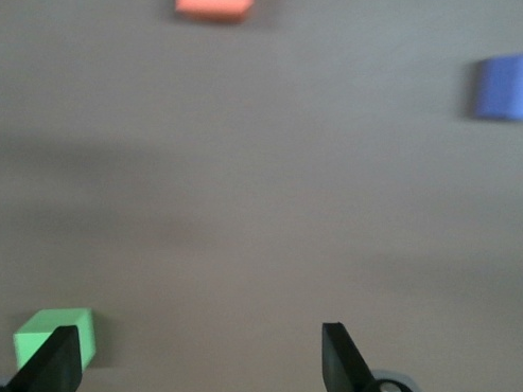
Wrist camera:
Between saying the light blue block @ (522, 88) is on the photo's right and saying it is on the photo's left, which is accurate, the second or the first? Answer: The first
If someone meant to list the light blue block @ (522, 88) and the green block @ (47, 321) from left to right but mistakenly went right to left, which would they name first, the green block @ (47, 321) or the light blue block @ (522, 88)? Answer: The light blue block
In normalised coordinates running from -1 at the right edge to +1 at the left edge, is the green block @ (47, 321)'s horizontal coordinate negative or positive? Answer: Positive
